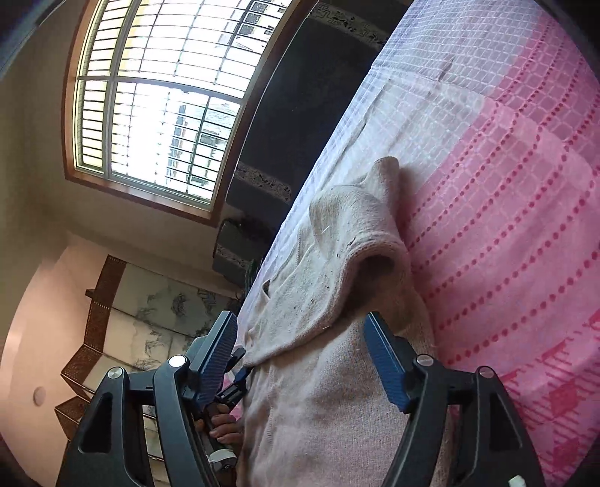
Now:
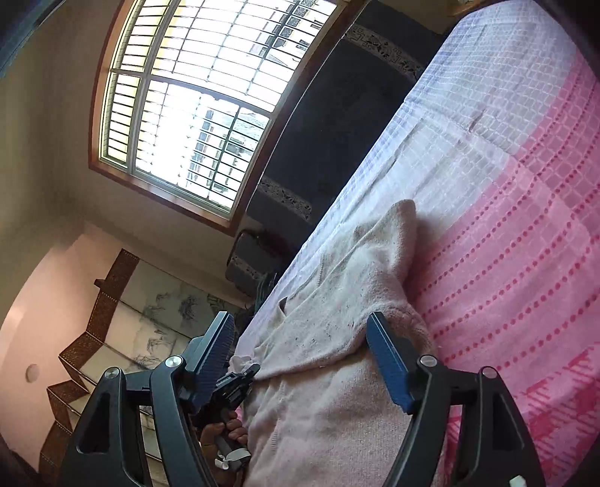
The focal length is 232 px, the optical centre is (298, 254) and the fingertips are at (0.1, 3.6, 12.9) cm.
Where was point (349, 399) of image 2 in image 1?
[335, 381]
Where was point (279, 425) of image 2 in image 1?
[273, 414]
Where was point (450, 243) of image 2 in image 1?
[430, 195]
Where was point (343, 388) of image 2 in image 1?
[328, 369]
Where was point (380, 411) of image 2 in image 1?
[371, 392]
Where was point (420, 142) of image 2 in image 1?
[389, 101]
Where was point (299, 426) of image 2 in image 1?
[291, 414]
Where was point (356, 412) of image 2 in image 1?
[344, 395]
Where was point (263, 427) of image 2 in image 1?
[258, 418]
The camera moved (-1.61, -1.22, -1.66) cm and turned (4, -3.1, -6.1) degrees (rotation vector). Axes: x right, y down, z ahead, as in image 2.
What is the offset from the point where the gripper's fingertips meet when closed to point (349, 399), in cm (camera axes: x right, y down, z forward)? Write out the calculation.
Same point in image 1: (335, 381)
Lens distortion: too large to triangulate
Depth ≈ 15.3 cm
Right of the camera ≈ 4.0 cm
Down from the camera ≈ 11.5 cm
From the fingertips = (right, down, depth) - fingertips = (4.0, 11.5, 15.3) - (0.1, 3.6, 12.9) = (3.9, 7.9, 2.4) cm
Would closing now pinch that exact spot? no
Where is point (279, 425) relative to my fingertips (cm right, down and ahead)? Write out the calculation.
Same point in image 1: (273, 414)
Lens distortion: too large to triangulate
Depth ≈ 23.7 cm
Right of the camera ≈ -2.4 cm
Down from the camera ≈ 22.0 cm
From the fingertips = (right, down, depth) - fingertips = (-2.4, 22.0, 23.7) - (0.1, 3.6, 12.9) = (-2.5, 18.4, 10.8) cm
Would closing now pinch that exact spot? no
